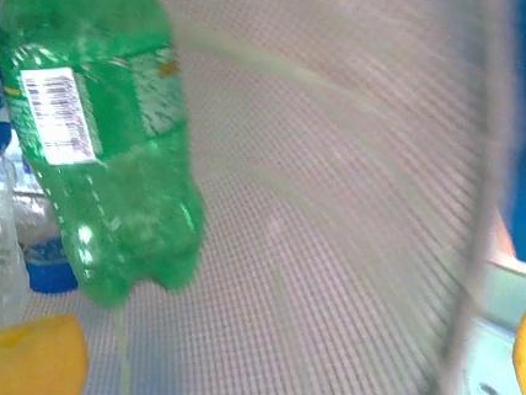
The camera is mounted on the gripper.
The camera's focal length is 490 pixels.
**Question:** Are the jaws located right of the green bottle in this frame?
**Answer:** yes

**Question:** If the gripper has to avoid the green bottle, which way should it move vertically in the image, up or down?
**Answer:** down

